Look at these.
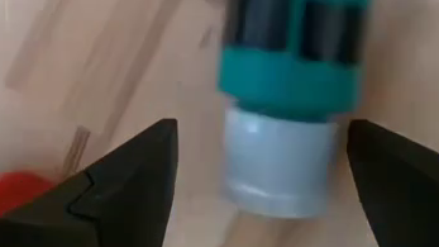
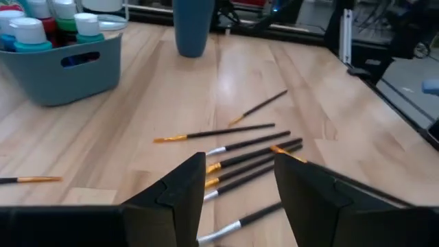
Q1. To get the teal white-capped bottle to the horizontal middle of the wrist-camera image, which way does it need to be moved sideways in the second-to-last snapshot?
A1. Left

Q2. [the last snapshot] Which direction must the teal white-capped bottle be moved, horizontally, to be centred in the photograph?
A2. Right

